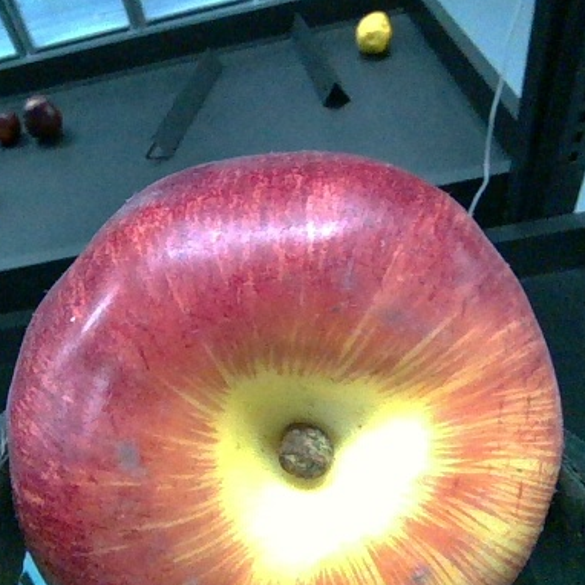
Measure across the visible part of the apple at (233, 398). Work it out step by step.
True size ≈ 6.6 cm
Edge pixels: (9, 398), (559, 398)
Apparent size = 559 − 9 = 550 px
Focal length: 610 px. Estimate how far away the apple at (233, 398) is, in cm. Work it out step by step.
Distance from the camera = focal length × true size / apparent size = 610 × 6.6 / 550 = 7.3 cm
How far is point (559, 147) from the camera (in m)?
0.672
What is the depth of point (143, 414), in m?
0.067
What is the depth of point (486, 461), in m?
0.069
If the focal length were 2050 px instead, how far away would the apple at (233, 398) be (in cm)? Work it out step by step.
Distance from the camera = focal length × true size / apparent size = 2050 × 6.6 / 550 = 24.6 cm
